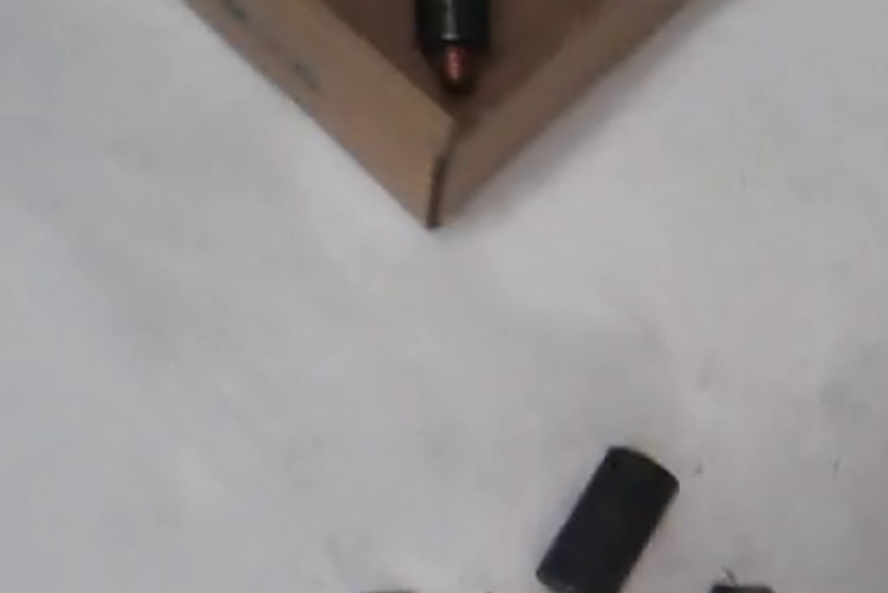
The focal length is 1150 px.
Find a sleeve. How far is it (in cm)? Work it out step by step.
Position in the image: (608, 528)
Edge pixels: (574, 509), (642, 550)
Span in the image = sqrt((642 - 574)^2 + (550 - 509)^2) = 79 px
True span: about 1.6 cm
Depth = focal length * true span / span in the image = 1150 * 1.6 / 79 = 23.3 cm
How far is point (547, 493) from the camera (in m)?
0.23
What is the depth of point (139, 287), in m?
0.23
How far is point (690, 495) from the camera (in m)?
0.24
